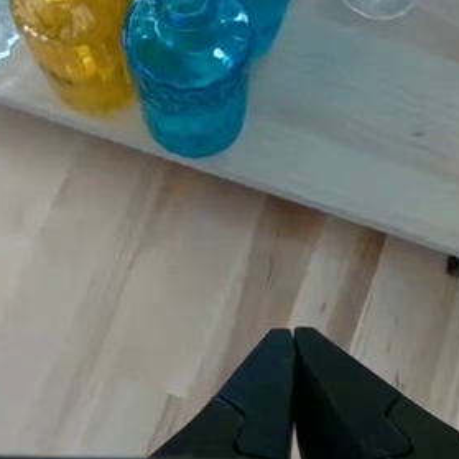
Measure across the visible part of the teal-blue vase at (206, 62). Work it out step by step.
Physical size ≈ 5.7 cm
Endpoints: (129, 62), (249, 62)
Size in the image = 249 - 129 = 120 px
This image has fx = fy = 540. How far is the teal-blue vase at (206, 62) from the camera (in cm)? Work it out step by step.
Depth = focal length · physical size / size in the image = 540 · 5.7 / 120 = 25.6 cm
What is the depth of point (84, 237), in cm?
36.1
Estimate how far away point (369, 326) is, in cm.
35.9
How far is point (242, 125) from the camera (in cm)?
33.2
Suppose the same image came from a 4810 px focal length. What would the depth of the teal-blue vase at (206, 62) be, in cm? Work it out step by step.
Depth = focal length · physical size / size in the image = 4810 · 5.7 / 120 = 228.5 cm
